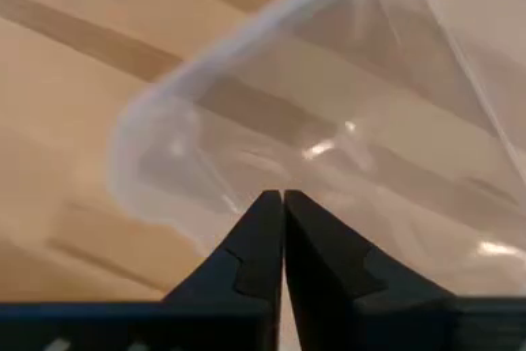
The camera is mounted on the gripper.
Looking down the gripper's axis, the fingertips are behind the tupperware at x=386, y=91 by 10.3 cm.
With the gripper as reference, the tupperware at x=386, y=91 sits to the right.
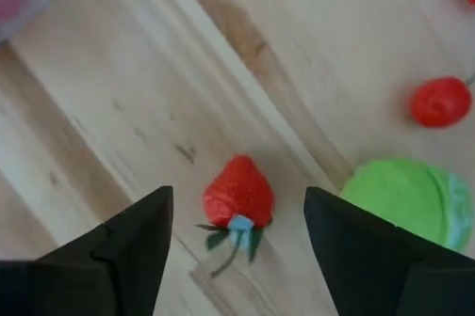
Looking down the gripper's axis, the fingertips are behind the strawberry at x=237, y=194 by 1.6 cm.
